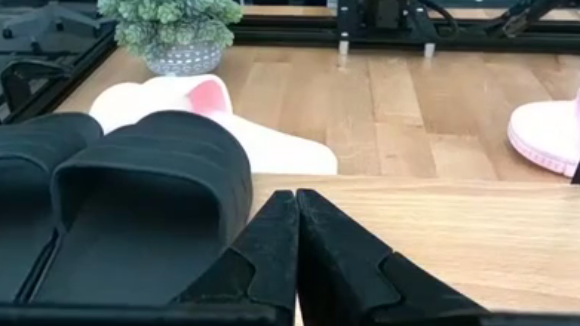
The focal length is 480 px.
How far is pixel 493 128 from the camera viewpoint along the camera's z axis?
47.8 centimetres

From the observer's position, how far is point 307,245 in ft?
0.280

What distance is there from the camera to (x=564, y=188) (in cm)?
33.8

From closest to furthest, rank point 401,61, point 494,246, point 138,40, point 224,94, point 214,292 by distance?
point 214,292 < point 494,246 < point 224,94 < point 138,40 < point 401,61

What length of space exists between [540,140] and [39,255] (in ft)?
1.269

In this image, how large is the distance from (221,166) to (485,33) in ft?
1.620

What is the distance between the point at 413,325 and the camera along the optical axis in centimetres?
4.9

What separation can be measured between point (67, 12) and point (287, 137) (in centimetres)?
309.3

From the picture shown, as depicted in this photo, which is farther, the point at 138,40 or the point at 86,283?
the point at 138,40

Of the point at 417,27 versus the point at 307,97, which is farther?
the point at 417,27

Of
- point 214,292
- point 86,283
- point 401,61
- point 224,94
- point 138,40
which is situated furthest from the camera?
point 401,61

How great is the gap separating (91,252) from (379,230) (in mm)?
167

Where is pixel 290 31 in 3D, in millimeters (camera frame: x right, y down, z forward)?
(-1, -177, 637)

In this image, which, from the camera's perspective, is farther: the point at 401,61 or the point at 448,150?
the point at 401,61

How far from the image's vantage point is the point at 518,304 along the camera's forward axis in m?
0.263

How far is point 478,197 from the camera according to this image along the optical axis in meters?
0.329

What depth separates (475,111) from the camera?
1.649ft

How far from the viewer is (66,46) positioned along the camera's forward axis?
280.9 cm

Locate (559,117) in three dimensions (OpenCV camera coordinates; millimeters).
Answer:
(235, -41, 436)

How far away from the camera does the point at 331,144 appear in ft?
1.479

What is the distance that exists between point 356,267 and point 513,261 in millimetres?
249

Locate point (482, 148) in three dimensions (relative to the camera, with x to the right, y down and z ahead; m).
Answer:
(0.172, -0.014, 0.447)

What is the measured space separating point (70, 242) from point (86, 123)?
104 millimetres
